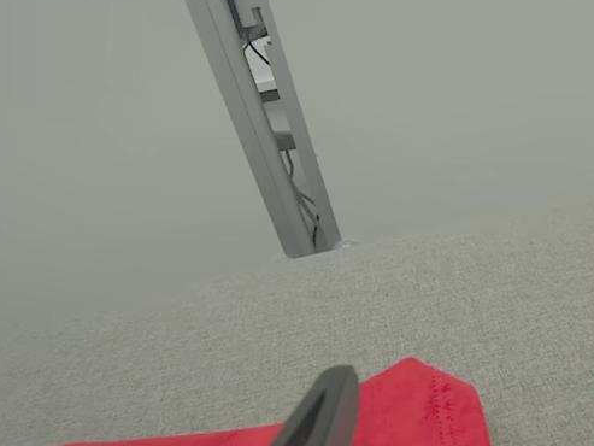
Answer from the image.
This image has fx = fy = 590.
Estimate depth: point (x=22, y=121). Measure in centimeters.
about 70.4cm

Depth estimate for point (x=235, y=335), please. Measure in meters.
about 0.336m

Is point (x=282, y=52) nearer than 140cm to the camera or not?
yes

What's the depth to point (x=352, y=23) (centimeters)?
about 64.7cm

